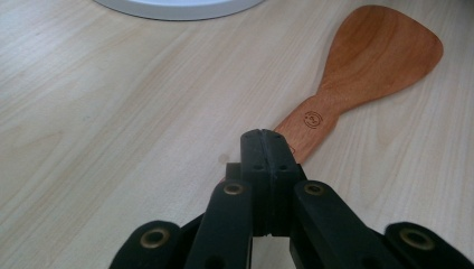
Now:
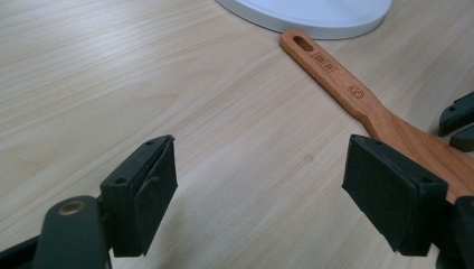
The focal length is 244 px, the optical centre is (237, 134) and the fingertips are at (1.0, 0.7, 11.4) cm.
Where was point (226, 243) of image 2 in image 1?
out of view
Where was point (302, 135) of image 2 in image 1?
[214, 134]
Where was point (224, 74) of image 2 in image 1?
[115, 89]
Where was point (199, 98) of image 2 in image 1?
[90, 126]
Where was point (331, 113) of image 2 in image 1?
[243, 99]
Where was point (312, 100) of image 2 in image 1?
[220, 91]
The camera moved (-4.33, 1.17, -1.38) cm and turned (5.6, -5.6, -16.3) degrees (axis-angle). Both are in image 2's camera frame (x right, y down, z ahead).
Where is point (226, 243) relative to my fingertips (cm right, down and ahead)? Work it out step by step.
Same point in image 1: out of view, so can't triangulate
Depth by eye ≈ 11.9 cm
Right of the camera = (x − centre x) × depth / focal length = (226 − 237) × 11.9 / 244 = -0.5 cm
Down from the camera = (y − centre y) × depth / focal length = (243 − 134) × 11.9 / 244 = 5.3 cm
From the fingertips = (right, down, depth) − fingertips = (-0.5, 5.3, 11.9) − (1.0, 0.7, 11.4) = (-1.5, 4.6, 0.5) cm
Between the fingers? no
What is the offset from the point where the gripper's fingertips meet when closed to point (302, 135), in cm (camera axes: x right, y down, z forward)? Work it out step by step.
Same point in image 1: (214, 134)
Lens distortion: small
Without the rotation = (214, 134) rotated by (-5.6, 5.6, 16.3) degrees = (235, 154)
Parallax in x = 235 − 302 = -67 px
Pixels from centre = 235 − 237 = -2 px
Depth = (focal length × move right − pixels from centre × move ahead) / parallax = (244 × (-4.33) − (-2) × (-1.38)) / (-67) = (-1056.52 − 2.76) / (-67) = -1059.28 / (-67) = 15.8 cm
Right of the camera = (x − centre x) × depth / focal length = (302 − 237) × 15.8 / 244 = 4.2 cm
Down from the camera = (y − centre y) × depth / focal length = (135 − 134) × 15.8 / 244 = 0.1 cm
From the fingertips = (right, down, depth) − fingertips = (4.2, 0.1, 15.8) − (1.0, 0.7, 11.4) = (3.2, -0.6, 4.4) cm
Between the fingers? no
